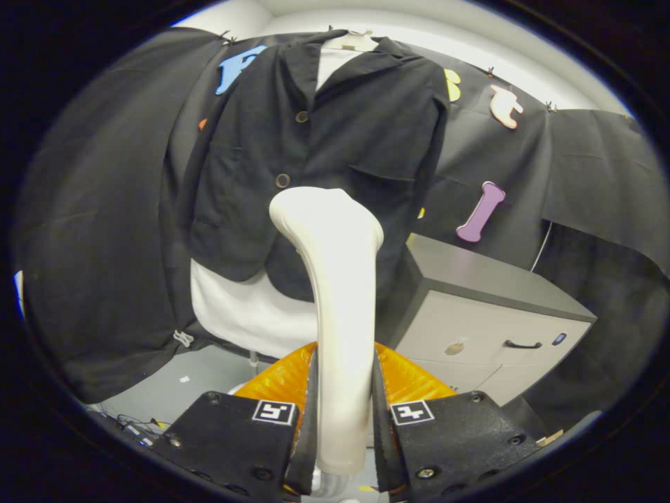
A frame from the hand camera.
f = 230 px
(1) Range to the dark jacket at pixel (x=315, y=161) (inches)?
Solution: 12.2
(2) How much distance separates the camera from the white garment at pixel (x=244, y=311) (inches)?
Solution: 14.2
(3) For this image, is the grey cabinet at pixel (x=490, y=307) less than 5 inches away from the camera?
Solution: Nope.
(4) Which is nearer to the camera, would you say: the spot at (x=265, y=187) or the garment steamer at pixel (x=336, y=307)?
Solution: garment steamer at pixel (x=336, y=307)
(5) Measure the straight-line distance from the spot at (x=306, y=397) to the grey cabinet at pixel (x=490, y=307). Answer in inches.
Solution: 11.8
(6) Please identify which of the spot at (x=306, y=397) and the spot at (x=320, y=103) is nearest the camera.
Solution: spot at (x=306, y=397)
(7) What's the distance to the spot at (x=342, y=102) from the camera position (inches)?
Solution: 11.0
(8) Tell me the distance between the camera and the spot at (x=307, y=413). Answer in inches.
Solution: 2.5
